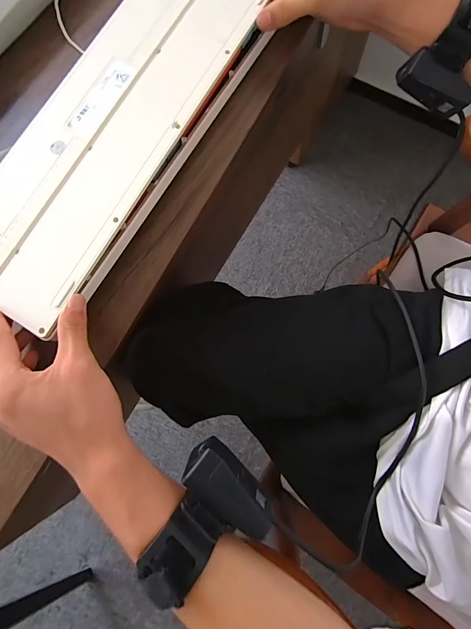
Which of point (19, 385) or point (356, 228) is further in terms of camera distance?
point (356, 228)

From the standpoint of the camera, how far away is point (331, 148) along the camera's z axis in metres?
1.106

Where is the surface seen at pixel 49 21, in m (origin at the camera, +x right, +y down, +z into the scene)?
(-0.217, -0.344, 0.352)

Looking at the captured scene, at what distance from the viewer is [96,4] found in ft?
1.155

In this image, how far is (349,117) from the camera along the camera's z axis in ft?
3.586

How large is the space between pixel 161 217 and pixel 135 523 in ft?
0.773

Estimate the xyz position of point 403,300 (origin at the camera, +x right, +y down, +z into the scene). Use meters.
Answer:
(0.191, -0.020, 0.374)

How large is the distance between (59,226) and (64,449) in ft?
0.568

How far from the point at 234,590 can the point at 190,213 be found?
11.19 inches

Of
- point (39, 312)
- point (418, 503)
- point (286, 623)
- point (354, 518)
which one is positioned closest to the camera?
point (286, 623)

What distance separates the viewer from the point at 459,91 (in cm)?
28.6

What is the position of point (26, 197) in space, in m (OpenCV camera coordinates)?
(-0.180, -0.103, 0.280)

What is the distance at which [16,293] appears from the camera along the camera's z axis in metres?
0.272

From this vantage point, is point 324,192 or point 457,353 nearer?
point 457,353

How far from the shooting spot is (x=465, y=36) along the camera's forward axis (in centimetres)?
26.9

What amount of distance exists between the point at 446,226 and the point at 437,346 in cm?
27.8

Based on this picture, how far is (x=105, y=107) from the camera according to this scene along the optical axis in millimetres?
283

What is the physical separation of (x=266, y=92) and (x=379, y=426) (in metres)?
0.369

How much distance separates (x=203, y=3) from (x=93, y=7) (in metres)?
0.160

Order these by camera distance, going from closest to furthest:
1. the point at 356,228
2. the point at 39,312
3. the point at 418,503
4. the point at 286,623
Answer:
the point at 286,623, the point at 39,312, the point at 418,503, the point at 356,228

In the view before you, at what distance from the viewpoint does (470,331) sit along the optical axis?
1.123 feet

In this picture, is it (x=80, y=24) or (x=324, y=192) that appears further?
(x=324, y=192)

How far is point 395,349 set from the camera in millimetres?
352
